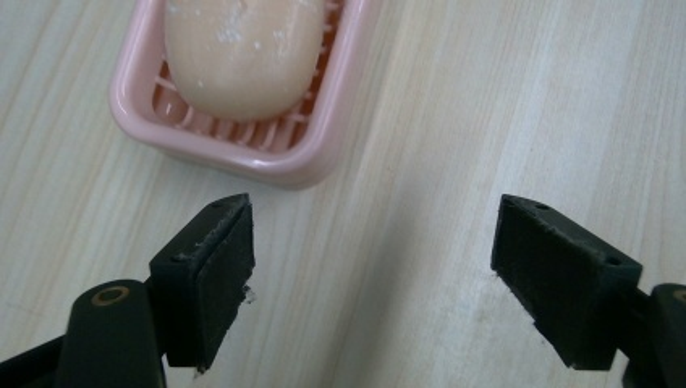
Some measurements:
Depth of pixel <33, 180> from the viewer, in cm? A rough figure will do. 16 cm.
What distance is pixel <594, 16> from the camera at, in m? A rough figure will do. 0.15 m.
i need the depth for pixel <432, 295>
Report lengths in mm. 145 mm.
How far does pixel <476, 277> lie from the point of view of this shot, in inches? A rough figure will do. 6 in.
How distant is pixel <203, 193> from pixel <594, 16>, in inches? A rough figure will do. 7 in.
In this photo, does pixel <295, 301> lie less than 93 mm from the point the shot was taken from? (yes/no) No.
